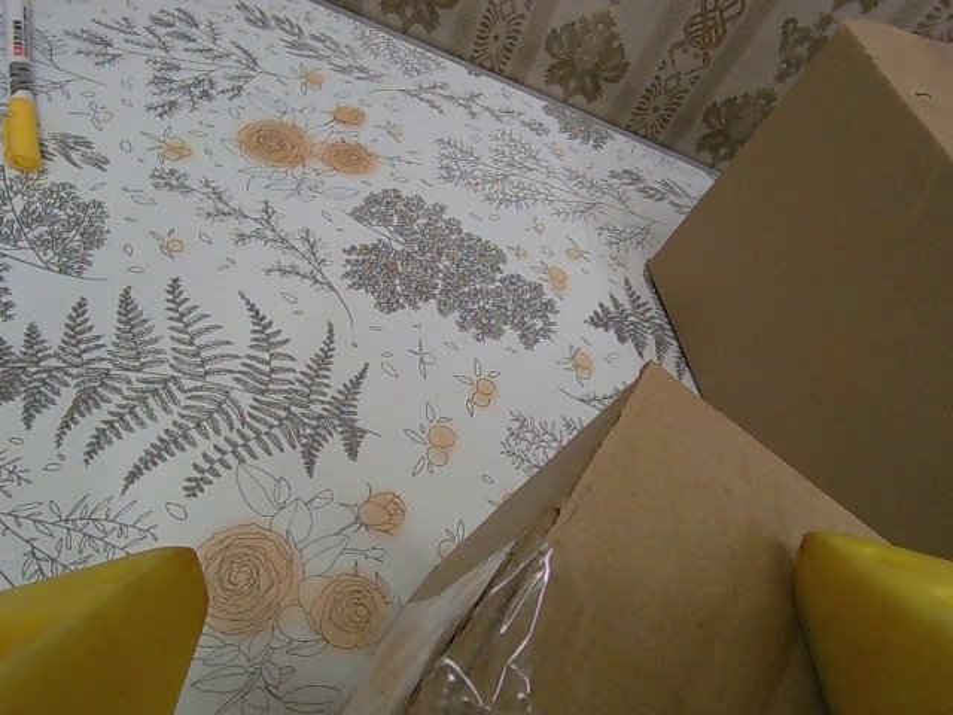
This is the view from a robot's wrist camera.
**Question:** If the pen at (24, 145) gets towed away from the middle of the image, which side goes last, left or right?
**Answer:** right

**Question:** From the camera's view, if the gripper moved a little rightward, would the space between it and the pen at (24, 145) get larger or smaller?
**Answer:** larger

